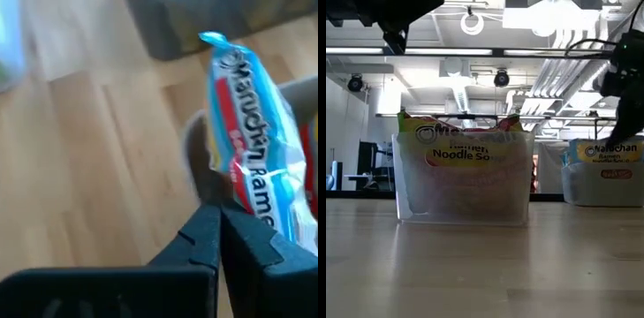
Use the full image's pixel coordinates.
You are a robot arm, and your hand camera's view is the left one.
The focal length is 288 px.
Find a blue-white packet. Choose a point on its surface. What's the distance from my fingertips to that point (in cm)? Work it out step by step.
Where the fingertips would meet: at (225, 208), depth ≈ 10.9 cm
Blue-white packet: at (248, 159), depth ≈ 10.1 cm
Ahead = object depth − fingertip depth = 10.1 − 10.9 = -0.8 cm
Right of the fingertips ≈ 0.8 cm
Down from the fingertips ≈ -1.8 cm
Distance = √(ahead² + right² + down²) = √((-0.8)² + 0.8² + (-1.8)²) = 2.1 cm
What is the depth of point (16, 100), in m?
0.250
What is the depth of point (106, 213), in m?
0.220
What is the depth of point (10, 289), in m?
0.035
